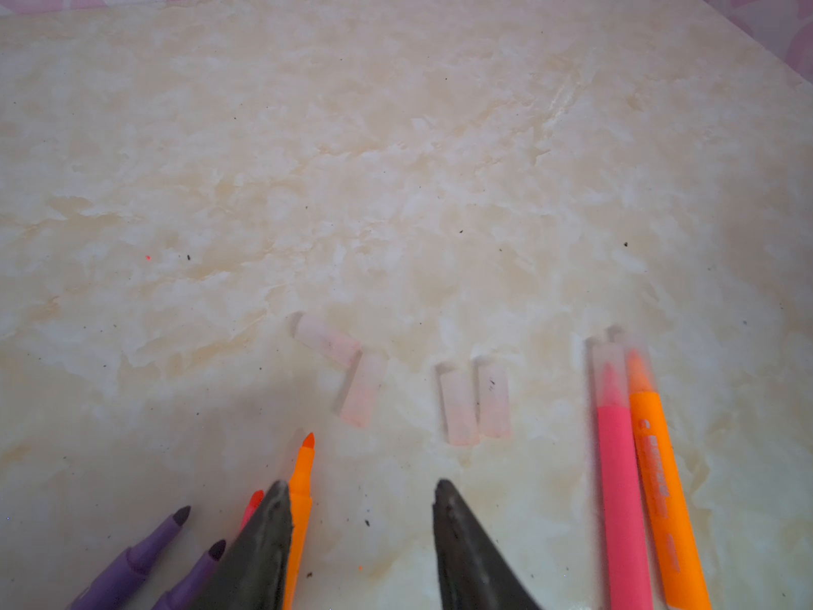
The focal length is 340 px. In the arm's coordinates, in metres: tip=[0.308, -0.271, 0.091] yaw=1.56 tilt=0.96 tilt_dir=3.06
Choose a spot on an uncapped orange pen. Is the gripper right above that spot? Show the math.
Uncapped orange pen: pixel (305, 476)
Where the gripper would land: (340, 502)
Offset right in the picture ≈ -0.017 m
Offset up in the picture ≈ 0.011 m
Picture right, in the arm's axes = (cos(yaw), sin(yaw)) = (cos(1.56), sin(1.56)) = (0.011, 1.000)
Picture up, in the arm's axes = (-sin(yaw), cos(yaw)) = (-1.000, 0.011)
Move = offset right * picture right + offset up * picture up = -0.017 * (0.011, 1.000) + 0.011 * (-1.000, 0.011) = (-0.011, -0.017) m
Goal = tip + move = (0.308, -0.271) + (-0.011, -0.017) = (0.297, -0.288) m
Distance to move = sqrt((-0.011)^2 + (-0.017)^2) = 0.02025 m
Lined up (within 0.02 m)? 0.02025 >= 0.02, so no
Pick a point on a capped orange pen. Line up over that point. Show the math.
Capped orange pen: pixel (660, 476)
Where the gripper would land: (340, 502)
Offset right in the picture ≈ 0.163 m
Offset up in the picture ≈ 0.010 m
Picture right, in the arm's axes = (cos(yaw), sin(yaw)) = (cos(1.56), sin(1.56)) = (0.011, 1.000)
Picture up, in the arm's axes = (-sin(yaw), cos(yaw)) = (-1.000, 0.011)
Move = offset right * picture right + offset up * picture up = 0.163 * (0.011, 1.000) + 0.010 * (-1.000, 0.011) = (-0.008, 0.163) m
Goal = tip + move = (0.308, -0.271) + (-0.008, 0.163) = (0.300, -0.108) m
Distance to move = sqrt((-0.008)^2 + 0.163^2) = 0.163 m
Lined up before moving (within 0.02 m)? 0.163 >= 0.02, so no
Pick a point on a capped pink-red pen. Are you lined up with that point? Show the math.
Capped pink-red pen: pixel (619, 476)
Where the gripper would land: (340, 502)
Offset right in the picture ≈ 0.143 m
Offset up in the picture ≈ 0.011 m
Picture right, in the arm's axes = (cos(yaw), sin(yaw)) = (cos(1.56), sin(1.56)) = (0.011, 1.000)
Picture up, in the arm's axes = (-sin(yaw), cos(yaw)) = (-1.000, 0.011)
Move = offset right * picture right + offset up * picture up = 0.143 * (0.011, 1.000) + 0.011 * (-1.000, 0.011) = (-0.009, 0.143) m
Goal = tip + move = (0.308, -0.271) + (-0.009, 0.143) = (0.299, -0.128) m
Distance to move = sqrt((-0.009)^2 + 0.143^2) = 0.143 m
Lined up (within 0.02 m)? 0.143 >= 0.02, so no
